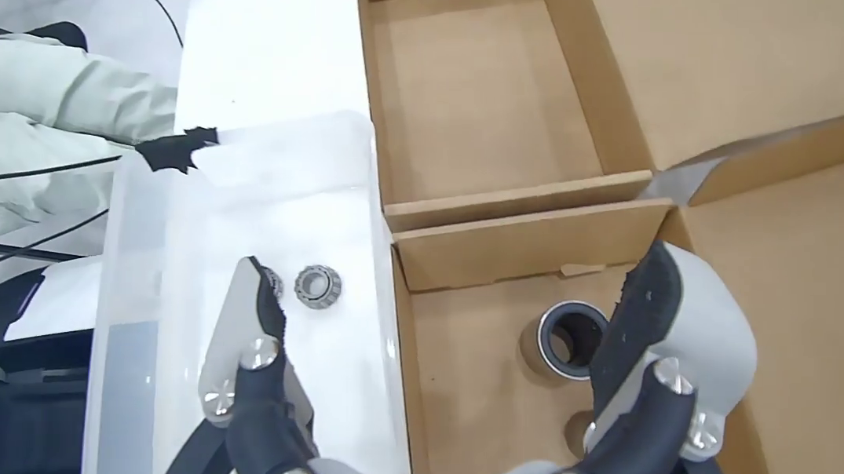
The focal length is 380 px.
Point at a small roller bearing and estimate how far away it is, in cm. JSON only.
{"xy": [316, 285], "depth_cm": 32.5}
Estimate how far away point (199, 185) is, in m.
0.32
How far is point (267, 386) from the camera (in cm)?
8.1
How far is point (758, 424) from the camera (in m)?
0.21
